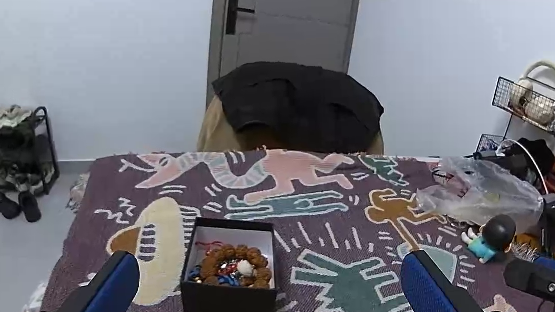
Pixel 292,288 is 0.00 m above the table.
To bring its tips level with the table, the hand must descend 0.23 m.
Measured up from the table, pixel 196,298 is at 0.03 m.
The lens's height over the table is 0.32 m.
